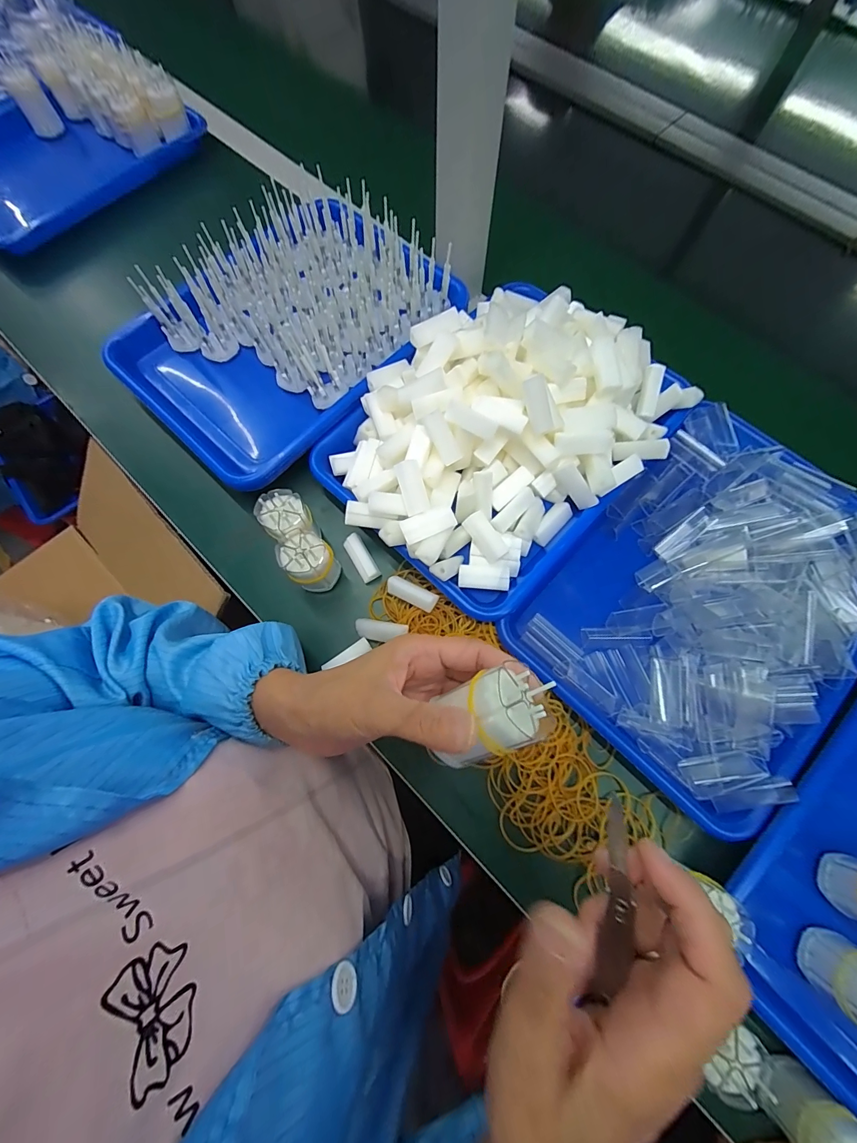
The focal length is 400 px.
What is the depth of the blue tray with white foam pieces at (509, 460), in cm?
36.7
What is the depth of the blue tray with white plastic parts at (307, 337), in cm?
41.9
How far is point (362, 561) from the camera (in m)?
0.369
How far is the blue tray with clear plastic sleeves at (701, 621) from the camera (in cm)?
34.1
